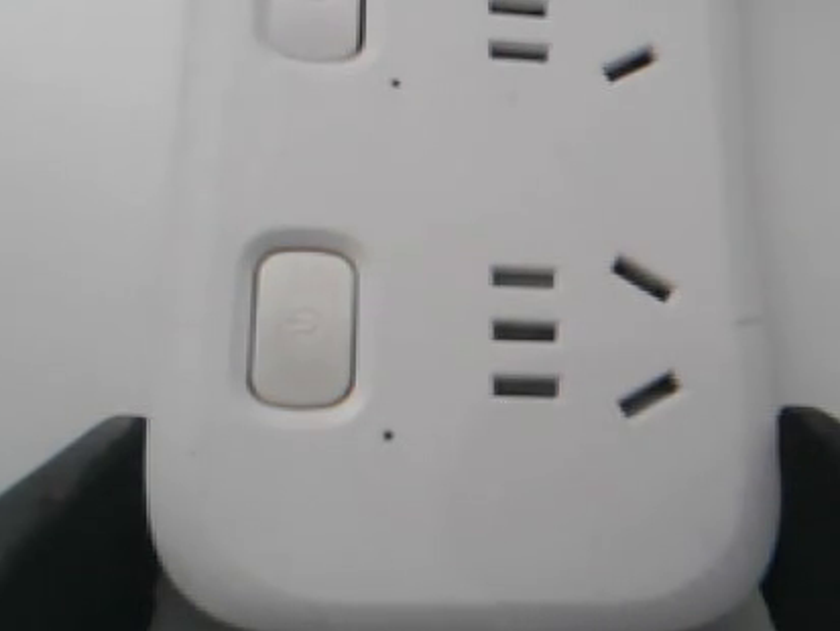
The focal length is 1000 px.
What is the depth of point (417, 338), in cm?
10.9
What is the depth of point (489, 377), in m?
0.109
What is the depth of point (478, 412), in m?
0.107
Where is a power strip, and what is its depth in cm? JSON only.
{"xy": [462, 408], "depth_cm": 10.7}
